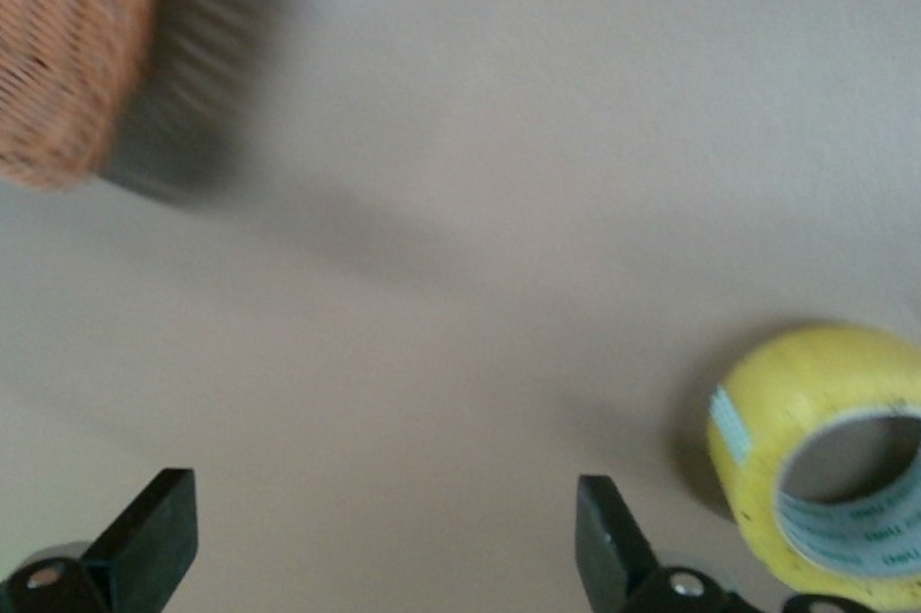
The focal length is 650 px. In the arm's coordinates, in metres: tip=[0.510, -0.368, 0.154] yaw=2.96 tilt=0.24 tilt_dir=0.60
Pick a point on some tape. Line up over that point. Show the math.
Tape: at (881, 550)
Where the gripper would land: (461, 310)
Offset right in the image ≈ 0.185 m
Offset up in the image ≈ -0.091 m
Image right, in the arm's axes = (cos(yaw), sin(yaw)) = (cos(2.96), sin(2.96)) = (-0.984, 0.181)
Image up, in the arm's axes = (-sin(yaw), cos(yaw)) = (-0.181, -0.984)
Move = offset right × image right + offset up × image up = 0.185 × (-0.984, 0.181) + (-0.091) × (-0.181, -0.984) = (-0.166, 0.123) m
Target = tip + move = (0.510, -0.368) + (-0.166, 0.123) = (0.344, -0.245) m
Distance to move = √((-0.166)² + 0.123²) = 0.207 m
Lined up before the move (within 0.02 m)? 0.207 ≥ 0.02, so no
